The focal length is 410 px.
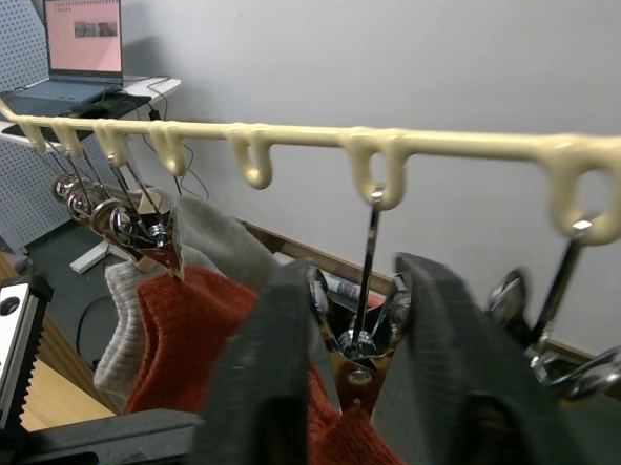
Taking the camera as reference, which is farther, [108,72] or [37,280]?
[108,72]

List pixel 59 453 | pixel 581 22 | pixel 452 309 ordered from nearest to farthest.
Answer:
pixel 452 309
pixel 59 453
pixel 581 22

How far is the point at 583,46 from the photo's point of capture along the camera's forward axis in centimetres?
63.2

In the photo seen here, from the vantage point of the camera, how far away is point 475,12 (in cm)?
68.7

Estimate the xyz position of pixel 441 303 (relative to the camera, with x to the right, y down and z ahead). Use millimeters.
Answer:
(25, 14, 78)

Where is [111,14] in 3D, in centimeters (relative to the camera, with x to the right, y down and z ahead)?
(-51.1, -56.2, 103.8)

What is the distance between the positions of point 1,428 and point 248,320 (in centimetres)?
8.7

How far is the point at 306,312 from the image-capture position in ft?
0.26

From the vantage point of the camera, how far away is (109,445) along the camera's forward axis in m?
0.11

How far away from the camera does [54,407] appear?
353mm

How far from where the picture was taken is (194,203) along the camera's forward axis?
0.22 m

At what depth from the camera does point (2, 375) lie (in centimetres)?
12.1

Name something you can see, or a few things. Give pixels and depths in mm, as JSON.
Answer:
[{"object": "clip", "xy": [359, 346], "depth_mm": 96}]

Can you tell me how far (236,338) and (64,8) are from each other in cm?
138.6

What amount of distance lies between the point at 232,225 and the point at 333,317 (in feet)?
0.53

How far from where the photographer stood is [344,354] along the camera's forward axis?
98mm

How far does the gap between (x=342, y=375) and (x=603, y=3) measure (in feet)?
2.47

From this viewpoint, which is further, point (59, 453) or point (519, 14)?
point (519, 14)
